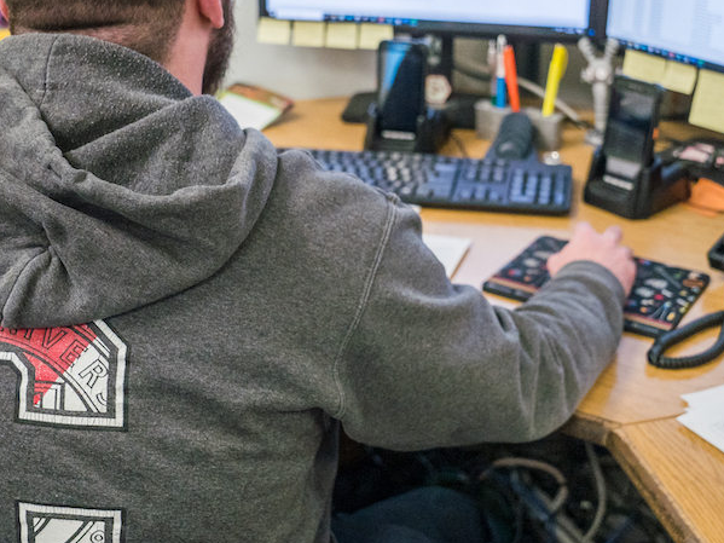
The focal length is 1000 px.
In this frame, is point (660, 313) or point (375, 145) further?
point (375, 145)

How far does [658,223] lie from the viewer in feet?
4.72

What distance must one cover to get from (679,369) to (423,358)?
392mm

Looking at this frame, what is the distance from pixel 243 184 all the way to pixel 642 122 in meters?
0.83

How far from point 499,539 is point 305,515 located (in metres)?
0.67

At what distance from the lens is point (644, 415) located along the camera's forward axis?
3.40 ft

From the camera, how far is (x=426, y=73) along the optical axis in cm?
167

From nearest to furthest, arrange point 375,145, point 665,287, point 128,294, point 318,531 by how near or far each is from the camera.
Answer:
point 128,294 → point 318,531 → point 665,287 → point 375,145

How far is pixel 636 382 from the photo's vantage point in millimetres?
1088

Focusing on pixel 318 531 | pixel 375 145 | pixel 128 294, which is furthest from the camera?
pixel 375 145

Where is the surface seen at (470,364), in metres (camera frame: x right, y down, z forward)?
(0.10, 0.08, 0.89)

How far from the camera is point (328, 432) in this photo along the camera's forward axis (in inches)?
39.2

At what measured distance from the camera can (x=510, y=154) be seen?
1.62 m

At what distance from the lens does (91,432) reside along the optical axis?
794 mm

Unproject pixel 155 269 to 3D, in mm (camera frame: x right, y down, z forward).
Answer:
(-155, -2, 765)

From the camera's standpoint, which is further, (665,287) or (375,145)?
(375,145)

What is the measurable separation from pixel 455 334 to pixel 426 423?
89 mm

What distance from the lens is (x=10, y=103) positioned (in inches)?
31.7

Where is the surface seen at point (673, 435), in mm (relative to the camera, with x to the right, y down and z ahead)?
(317, 167, 1007)

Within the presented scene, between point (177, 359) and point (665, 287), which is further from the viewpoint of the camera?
point (665, 287)

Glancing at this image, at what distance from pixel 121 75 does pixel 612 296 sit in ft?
2.01

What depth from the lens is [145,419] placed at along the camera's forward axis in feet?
2.60

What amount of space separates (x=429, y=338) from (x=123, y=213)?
0.90 feet
